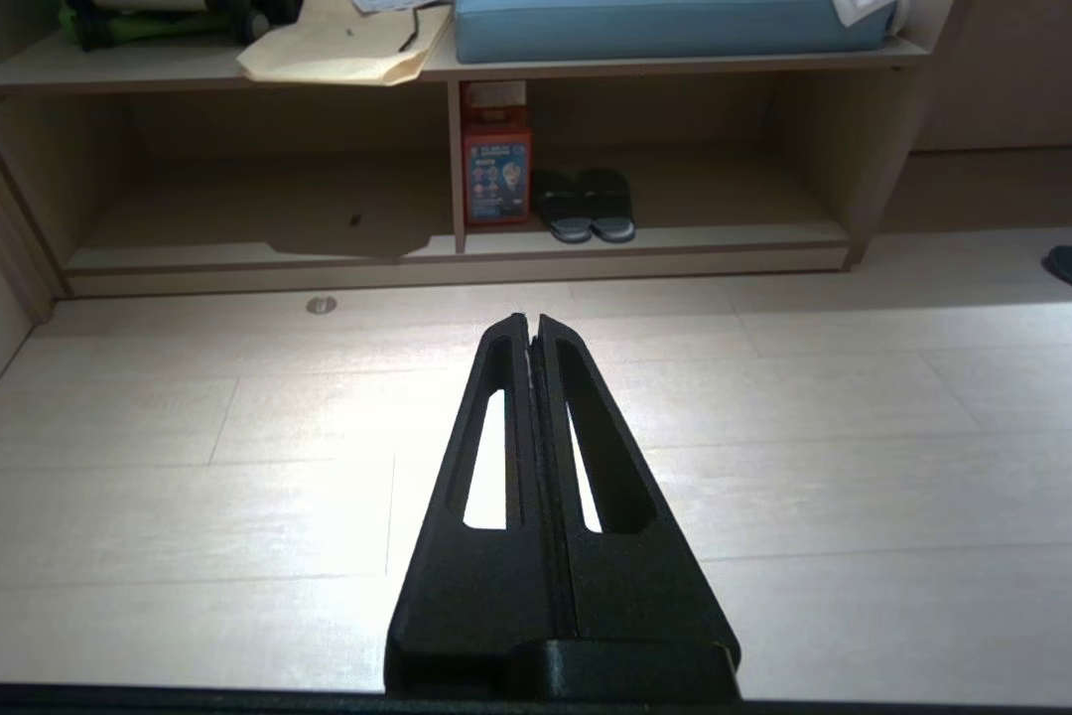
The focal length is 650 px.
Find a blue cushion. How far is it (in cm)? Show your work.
Location: (513, 31)
Edges: (456, 31), (884, 31)
Size in the image = 884 − 456 = 428 px
Real size ≈ 70.2 cm
Depth = focal length × real size / size in the image = 650 × 70.2 / 428 = 106.6 cm
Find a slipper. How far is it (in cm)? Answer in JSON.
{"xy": [605, 187], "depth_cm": 141.3}
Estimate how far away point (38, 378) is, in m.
1.142
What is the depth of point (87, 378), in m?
1.140
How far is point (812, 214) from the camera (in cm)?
136.3
